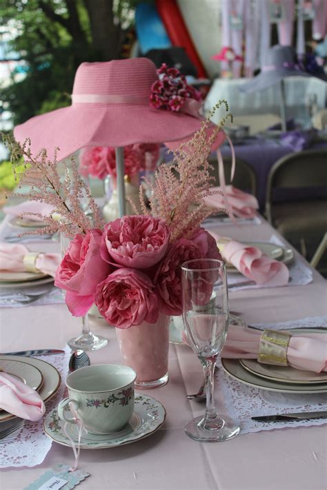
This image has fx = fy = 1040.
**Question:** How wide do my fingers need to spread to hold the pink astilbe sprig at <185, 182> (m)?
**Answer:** 0.08 meters.

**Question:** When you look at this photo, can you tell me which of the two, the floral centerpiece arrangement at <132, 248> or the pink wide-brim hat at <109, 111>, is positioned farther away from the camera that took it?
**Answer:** The pink wide-brim hat.

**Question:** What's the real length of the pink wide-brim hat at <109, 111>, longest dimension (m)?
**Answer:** 0.36 meters.

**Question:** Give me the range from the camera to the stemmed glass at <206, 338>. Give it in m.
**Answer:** 1.25 meters.

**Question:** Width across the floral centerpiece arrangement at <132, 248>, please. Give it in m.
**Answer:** 0.25 meters.

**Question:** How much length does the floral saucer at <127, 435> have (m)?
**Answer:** 0.14 meters.

